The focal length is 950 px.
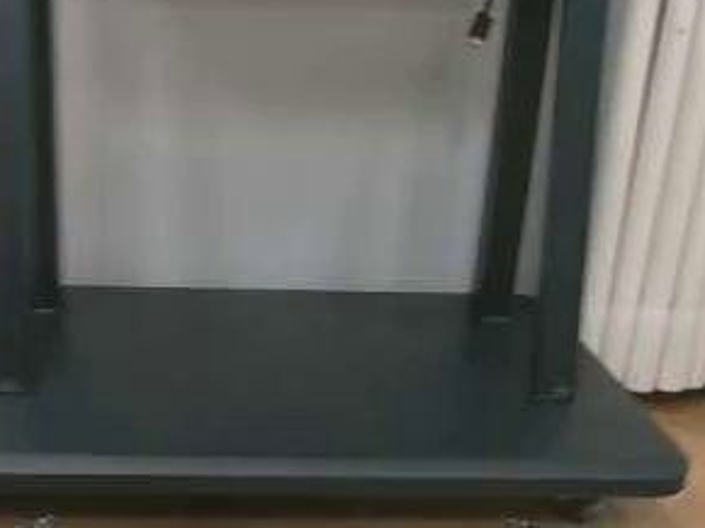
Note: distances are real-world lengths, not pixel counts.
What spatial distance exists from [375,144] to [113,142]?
0.319 m

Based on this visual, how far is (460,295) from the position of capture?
1.218m

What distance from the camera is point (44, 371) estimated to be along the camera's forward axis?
91.3cm

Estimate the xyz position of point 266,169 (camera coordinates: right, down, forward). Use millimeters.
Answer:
(-108, -115, 1174)

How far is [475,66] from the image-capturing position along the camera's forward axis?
1168 millimetres

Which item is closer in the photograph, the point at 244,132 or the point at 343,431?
the point at 343,431

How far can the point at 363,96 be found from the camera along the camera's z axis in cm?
116.1

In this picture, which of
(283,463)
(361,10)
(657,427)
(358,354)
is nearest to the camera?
(283,463)

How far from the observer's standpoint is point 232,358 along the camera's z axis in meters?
0.980

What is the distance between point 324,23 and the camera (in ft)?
3.699

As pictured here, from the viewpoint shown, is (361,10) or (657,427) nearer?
(657,427)

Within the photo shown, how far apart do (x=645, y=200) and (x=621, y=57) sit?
0.509 ft

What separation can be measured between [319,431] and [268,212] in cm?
40.6

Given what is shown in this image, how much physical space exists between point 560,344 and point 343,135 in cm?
39.1

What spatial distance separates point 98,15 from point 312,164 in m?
0.308

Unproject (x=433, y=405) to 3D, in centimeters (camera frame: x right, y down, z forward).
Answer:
(7.6, 13.6, 92.2)

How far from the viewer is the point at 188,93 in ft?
3.716

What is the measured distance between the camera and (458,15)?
45.07 inches

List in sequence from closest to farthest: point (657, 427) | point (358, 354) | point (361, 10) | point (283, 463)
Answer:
point (283, 463)
point (657, 427)
point (358, 354)
point (361, 10)

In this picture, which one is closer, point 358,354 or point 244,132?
point 358,354

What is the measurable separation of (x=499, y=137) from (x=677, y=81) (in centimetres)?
18.5

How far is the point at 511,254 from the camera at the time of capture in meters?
1.124

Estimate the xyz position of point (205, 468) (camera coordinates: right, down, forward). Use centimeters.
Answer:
(-12.4, 17.2, 78.3)
